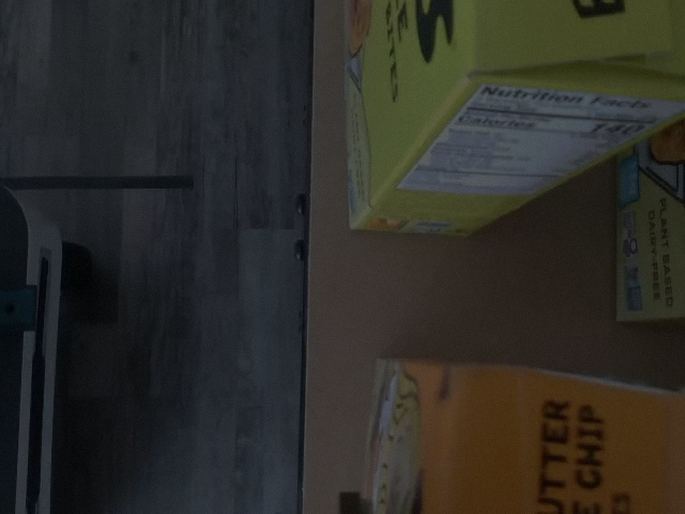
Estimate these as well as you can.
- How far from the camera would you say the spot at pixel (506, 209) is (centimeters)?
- Roughly 21.1 cm.
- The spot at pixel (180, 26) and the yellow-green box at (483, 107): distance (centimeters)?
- My estimate is 99.2 cm.
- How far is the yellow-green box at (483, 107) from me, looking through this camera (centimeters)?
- 12.6 cm from the camera.
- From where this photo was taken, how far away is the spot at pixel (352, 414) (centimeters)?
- Depth: 25.0 cm.
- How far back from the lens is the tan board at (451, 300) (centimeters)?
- That's 25.9 cm.
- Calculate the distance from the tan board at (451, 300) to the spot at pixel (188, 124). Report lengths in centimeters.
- roughly 81.8 cm
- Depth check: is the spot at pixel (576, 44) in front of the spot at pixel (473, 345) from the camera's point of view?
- Yes
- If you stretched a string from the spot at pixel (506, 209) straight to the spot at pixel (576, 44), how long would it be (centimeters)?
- 10.4 cm
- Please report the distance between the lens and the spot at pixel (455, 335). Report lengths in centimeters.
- It's about 25.7 cm away.
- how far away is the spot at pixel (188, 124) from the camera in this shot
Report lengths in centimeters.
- Roughly 98.8 cm from the viewpoint.
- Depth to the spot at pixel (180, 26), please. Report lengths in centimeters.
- I'd say 101.0 cm.
